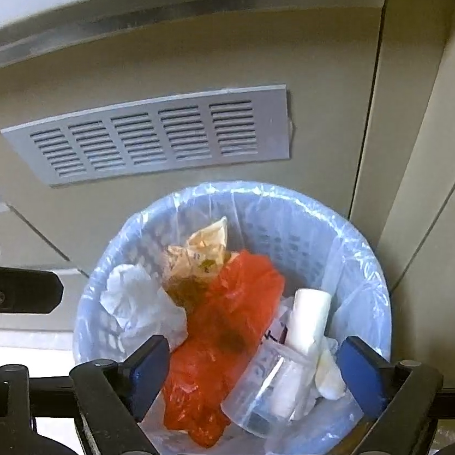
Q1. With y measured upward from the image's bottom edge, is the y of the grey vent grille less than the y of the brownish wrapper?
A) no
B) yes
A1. A

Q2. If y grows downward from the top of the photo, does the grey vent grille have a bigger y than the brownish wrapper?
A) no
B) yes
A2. A

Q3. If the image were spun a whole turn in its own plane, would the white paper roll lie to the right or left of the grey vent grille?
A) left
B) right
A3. B

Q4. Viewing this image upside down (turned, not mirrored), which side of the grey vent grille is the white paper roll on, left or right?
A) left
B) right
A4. A

